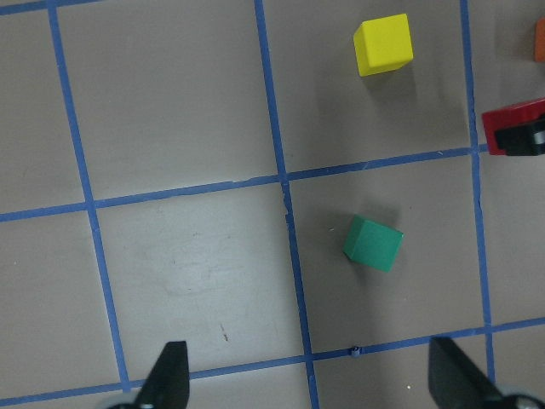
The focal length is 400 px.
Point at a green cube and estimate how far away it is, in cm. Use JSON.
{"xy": [373, 243], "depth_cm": 44.2}
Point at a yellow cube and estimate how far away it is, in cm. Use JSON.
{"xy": [383, 44], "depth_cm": 42.3}
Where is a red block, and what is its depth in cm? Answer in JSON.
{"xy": [513, 115], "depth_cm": 37.2}
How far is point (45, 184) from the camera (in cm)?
47.5
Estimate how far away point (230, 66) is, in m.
0.46
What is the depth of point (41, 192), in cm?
47.6
